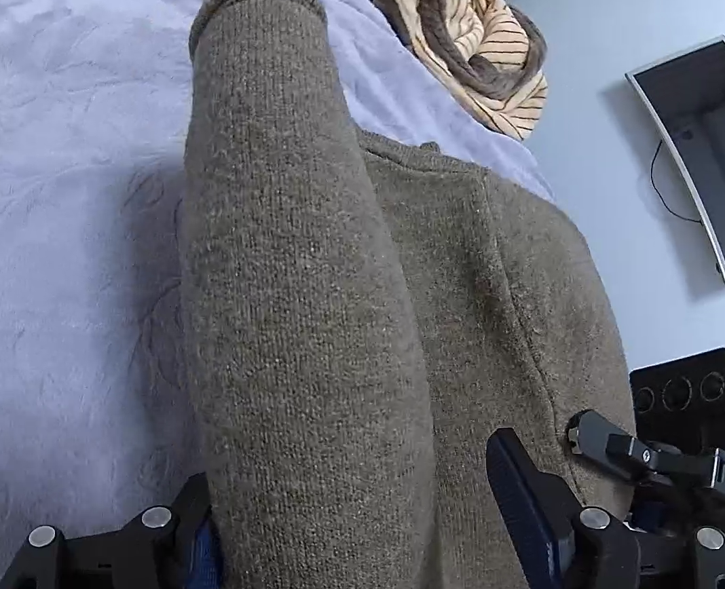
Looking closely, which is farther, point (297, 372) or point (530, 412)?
point (530, 412)

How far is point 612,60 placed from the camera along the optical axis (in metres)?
1.128

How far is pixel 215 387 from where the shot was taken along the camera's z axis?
0.081 meters

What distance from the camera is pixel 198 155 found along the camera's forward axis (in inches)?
3.62

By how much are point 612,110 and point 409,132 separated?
1254 mm

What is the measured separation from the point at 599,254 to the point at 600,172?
27.8 cm

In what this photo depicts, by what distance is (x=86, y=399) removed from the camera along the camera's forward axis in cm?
12.1

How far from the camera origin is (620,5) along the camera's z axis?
1067mm

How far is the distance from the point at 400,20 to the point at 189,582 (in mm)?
513

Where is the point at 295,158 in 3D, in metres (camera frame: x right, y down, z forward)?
(-0.015, -0.031, 0.090)

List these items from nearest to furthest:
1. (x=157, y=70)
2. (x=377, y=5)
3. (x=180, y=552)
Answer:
1. (x=180, y=552)
2. (x=157, y=70)
3. (x=377, y=5)

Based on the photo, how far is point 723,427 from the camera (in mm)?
164

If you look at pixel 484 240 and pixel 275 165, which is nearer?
pixel 275 165

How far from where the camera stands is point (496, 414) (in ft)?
0.460

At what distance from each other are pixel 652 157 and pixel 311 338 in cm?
143.4

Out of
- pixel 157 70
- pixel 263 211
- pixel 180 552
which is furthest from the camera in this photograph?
pixel 157 70

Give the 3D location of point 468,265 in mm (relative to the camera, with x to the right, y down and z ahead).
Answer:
(40, -11, 158)

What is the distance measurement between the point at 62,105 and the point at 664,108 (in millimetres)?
1450

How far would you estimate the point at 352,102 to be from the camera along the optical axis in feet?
0.932

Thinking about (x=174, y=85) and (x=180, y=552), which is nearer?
(x=180, y=552)

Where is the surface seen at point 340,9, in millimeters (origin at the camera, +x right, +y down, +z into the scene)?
(-23, -269, 330)

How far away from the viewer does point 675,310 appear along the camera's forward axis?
1.019 metres

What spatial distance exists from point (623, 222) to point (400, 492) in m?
1.374
